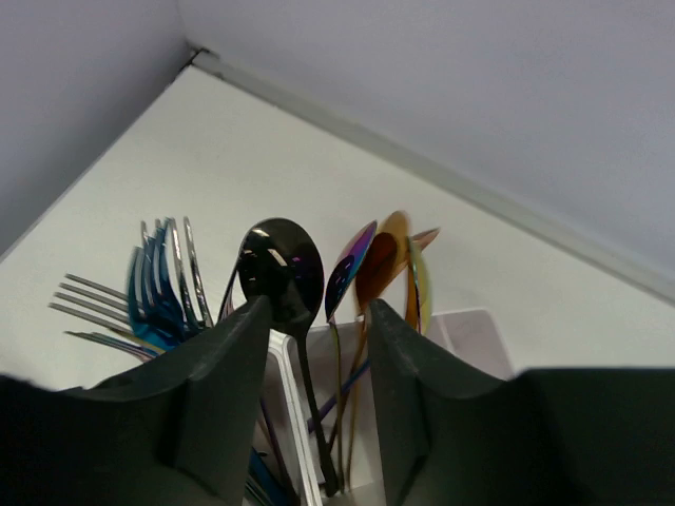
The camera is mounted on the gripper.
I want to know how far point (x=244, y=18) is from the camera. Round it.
~39cm
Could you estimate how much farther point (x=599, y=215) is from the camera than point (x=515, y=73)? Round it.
~7cm
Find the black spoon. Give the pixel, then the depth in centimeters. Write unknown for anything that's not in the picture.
(x=280, y=263), 18cm
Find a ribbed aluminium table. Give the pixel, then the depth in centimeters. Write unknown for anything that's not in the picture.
unknown
